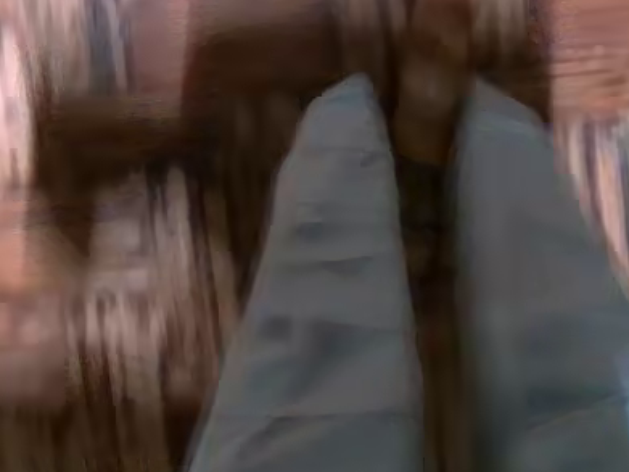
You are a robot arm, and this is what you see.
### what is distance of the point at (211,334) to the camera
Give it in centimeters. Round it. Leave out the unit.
14

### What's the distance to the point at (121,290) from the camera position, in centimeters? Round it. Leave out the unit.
14

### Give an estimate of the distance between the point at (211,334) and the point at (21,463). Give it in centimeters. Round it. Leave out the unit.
3

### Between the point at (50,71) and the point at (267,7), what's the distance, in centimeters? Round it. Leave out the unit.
3

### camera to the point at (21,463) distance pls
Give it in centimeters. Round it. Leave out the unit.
14

